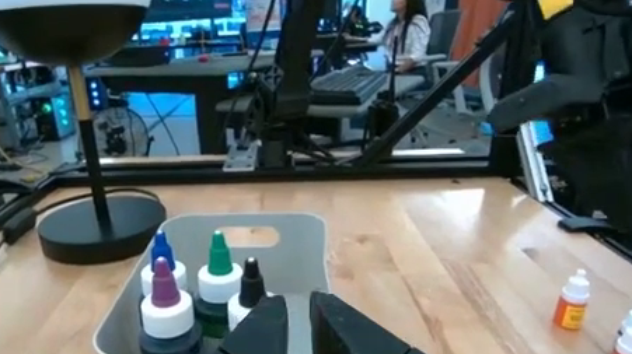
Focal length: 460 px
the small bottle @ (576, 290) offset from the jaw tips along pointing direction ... 22.0 cm
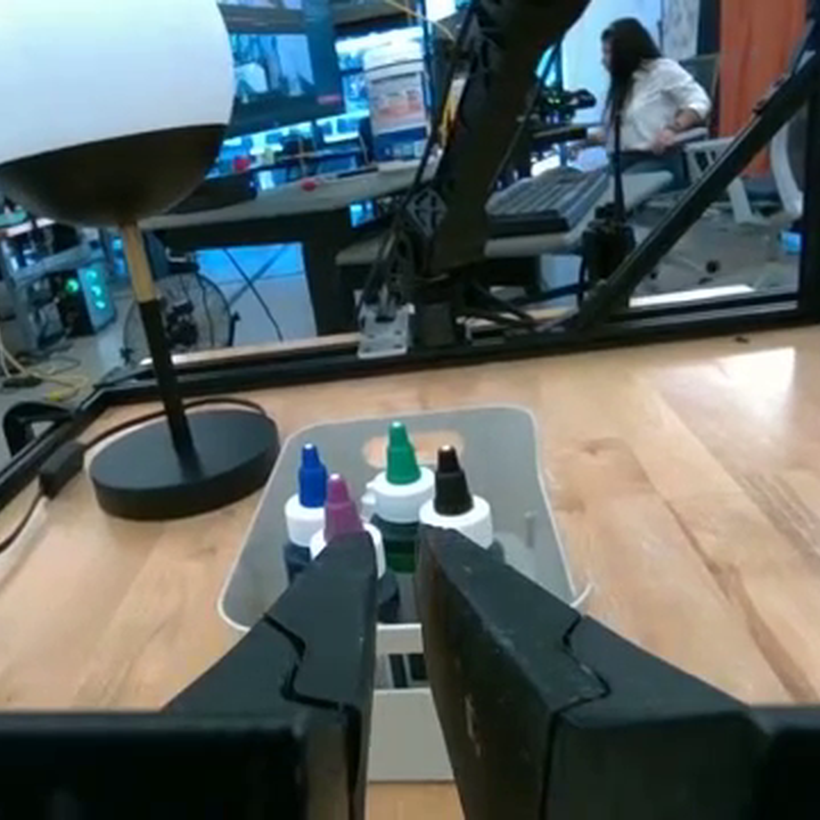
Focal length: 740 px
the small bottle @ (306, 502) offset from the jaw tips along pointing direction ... 17.8 cm
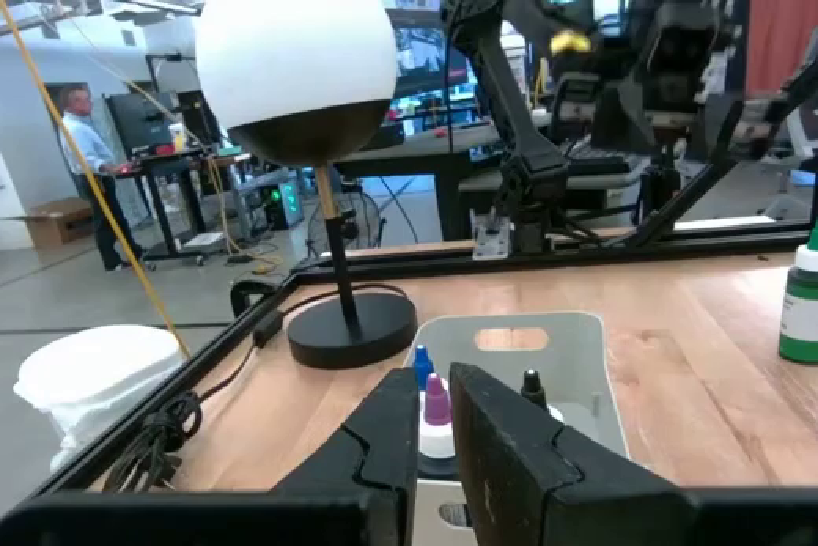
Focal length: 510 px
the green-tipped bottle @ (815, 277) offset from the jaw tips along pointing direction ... 27.8 cm
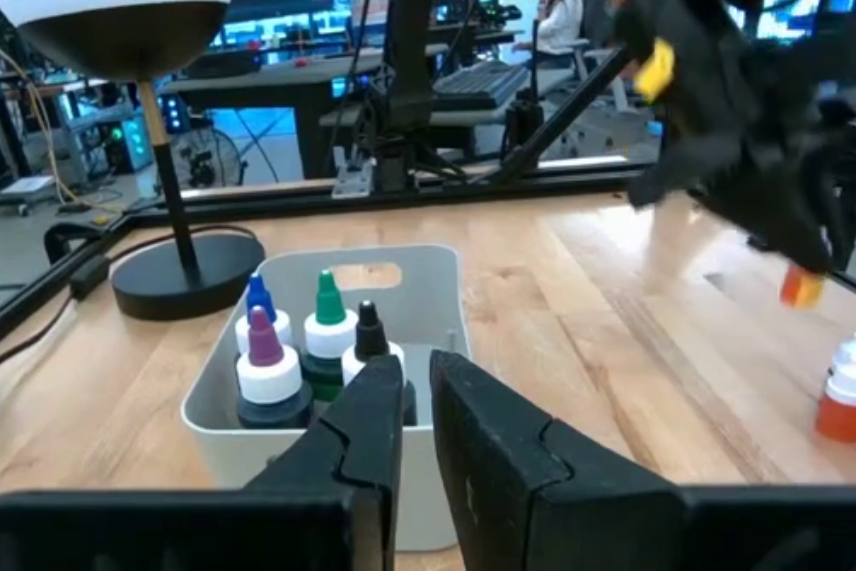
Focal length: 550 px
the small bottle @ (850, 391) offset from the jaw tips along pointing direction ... 15.4 cm
